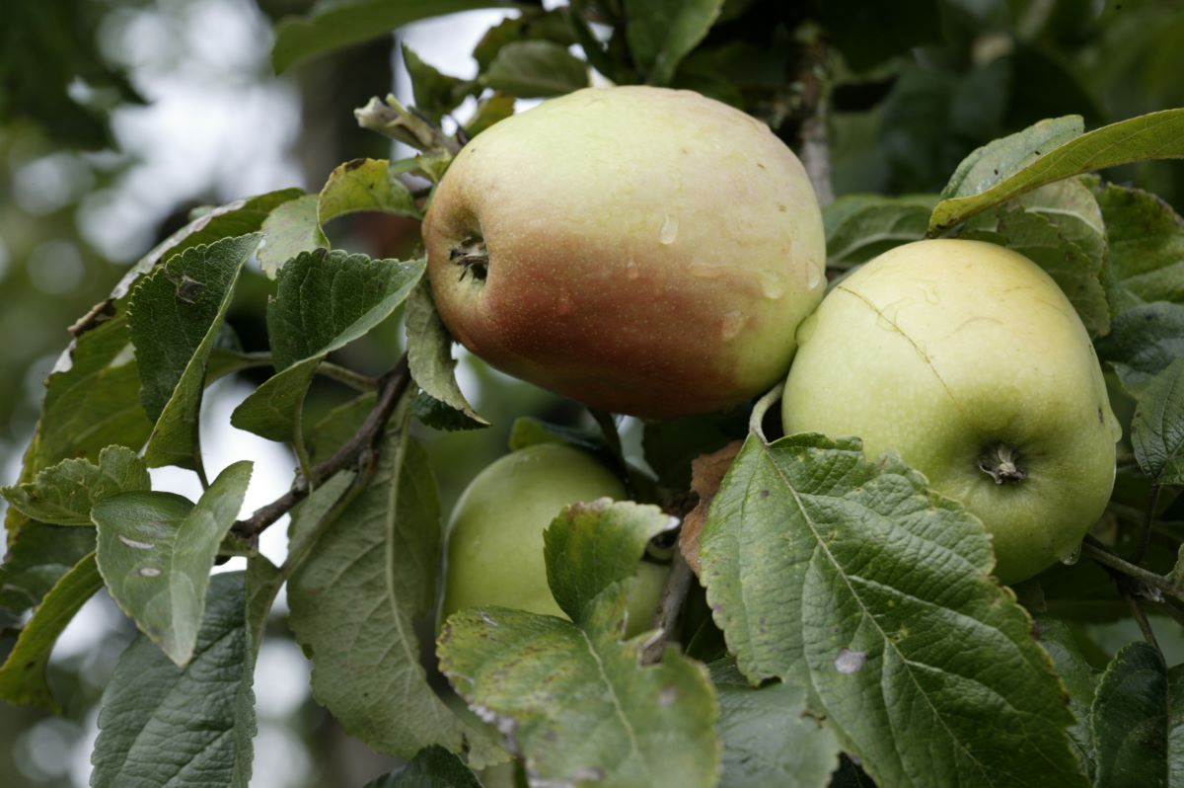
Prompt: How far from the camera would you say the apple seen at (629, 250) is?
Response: Approximately 32.2 centimeters.

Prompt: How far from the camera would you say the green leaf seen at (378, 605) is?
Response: Approximately 38.2 centimeters.

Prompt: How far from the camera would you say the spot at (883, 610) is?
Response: Approximately 30.8 centimeters.

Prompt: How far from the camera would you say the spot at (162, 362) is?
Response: Approximately 33.4 centimeters.

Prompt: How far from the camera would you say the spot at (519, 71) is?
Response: Approximately 43.7 centimeters.

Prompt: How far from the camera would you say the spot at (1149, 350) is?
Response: Approximately 36.2 centimeters.

